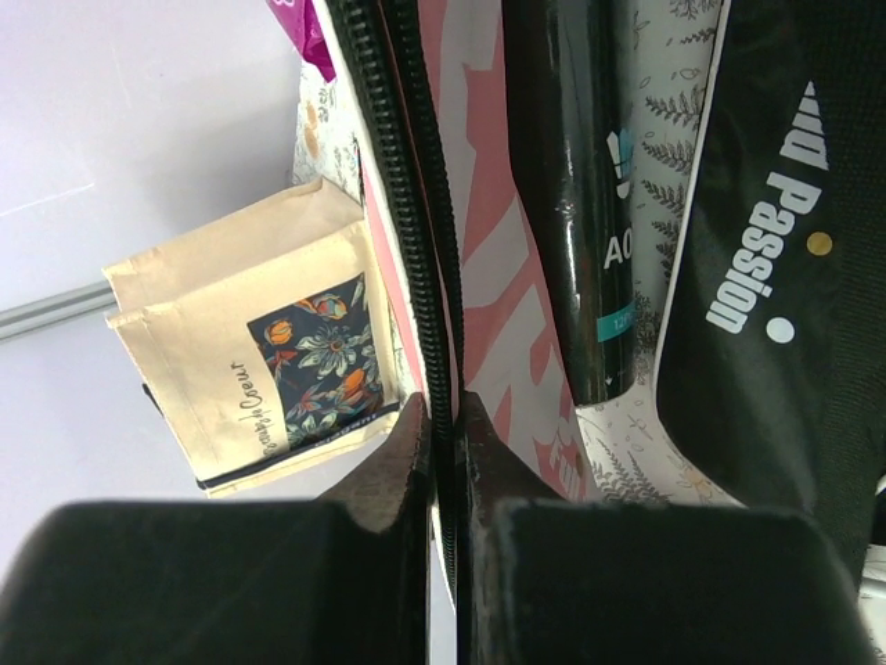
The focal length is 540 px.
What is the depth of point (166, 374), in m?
0.489
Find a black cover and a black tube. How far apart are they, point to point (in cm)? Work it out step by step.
Black cover: at (770, 391), depth: about 22.9 cm
Black tube: at (571, 144), depth: about 24.2 cm
Offset in the image plane: about 13.7 cm
Depth offset = 24.2 - 22.9 = 1.3 cm
Straight-line distance = sqrt(offset in the image plane^2 + depth offset^2) = sqrt(13.7^2 + 1.3^2) = 13.8 cm
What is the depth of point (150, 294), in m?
0.525
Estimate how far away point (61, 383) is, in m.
0.728
